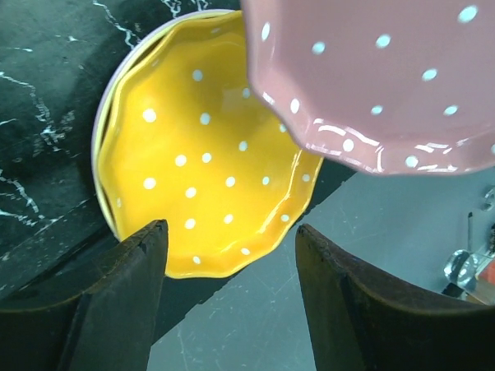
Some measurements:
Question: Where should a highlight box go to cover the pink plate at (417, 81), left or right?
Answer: right

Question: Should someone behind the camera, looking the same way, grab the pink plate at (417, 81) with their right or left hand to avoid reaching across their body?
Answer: right

